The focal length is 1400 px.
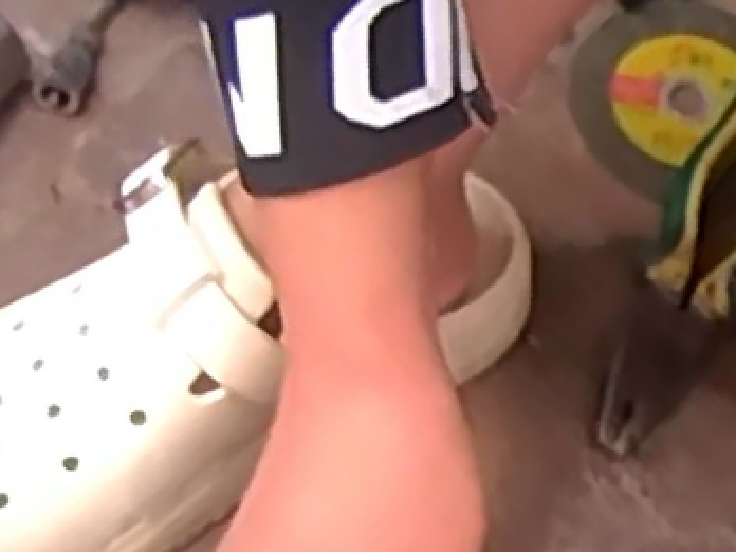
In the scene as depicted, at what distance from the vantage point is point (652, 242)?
0.57 meters

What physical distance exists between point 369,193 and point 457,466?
0.08 meters

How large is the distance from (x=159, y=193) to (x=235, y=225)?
0.125 feet

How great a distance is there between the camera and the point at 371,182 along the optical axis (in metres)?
0.33

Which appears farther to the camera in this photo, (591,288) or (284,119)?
(591,288)

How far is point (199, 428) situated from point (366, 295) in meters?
0.13

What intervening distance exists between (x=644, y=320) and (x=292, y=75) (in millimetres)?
260

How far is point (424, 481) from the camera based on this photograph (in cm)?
35.4

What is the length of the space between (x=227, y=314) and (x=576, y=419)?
16.0 cm

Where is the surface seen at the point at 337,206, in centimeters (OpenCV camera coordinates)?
(-0.7, -1.7, 33.3)

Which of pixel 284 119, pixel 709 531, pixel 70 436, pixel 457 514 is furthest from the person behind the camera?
pixel 709 531

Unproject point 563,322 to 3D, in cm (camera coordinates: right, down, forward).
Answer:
(7.6, 1.8, 54.8)

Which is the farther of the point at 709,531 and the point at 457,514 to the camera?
the point at 709,531

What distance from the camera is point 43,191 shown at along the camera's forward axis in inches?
22.06

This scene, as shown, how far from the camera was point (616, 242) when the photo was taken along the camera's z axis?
1.888ft

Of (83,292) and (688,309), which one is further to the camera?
(688,309)

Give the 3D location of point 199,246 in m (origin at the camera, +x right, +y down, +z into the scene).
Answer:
(-0.053, -0.009, 0.442)

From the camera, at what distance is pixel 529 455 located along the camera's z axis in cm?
51.8

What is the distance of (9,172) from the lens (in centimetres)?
55.7

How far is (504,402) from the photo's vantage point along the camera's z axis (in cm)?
52.8

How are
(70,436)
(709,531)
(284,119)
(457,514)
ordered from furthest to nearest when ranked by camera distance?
1. (709,531)
2. (70,436)
3. (457,514)
4. (284,119)

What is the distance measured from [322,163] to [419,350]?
54 millimetres

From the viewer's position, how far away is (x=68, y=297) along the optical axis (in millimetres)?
473
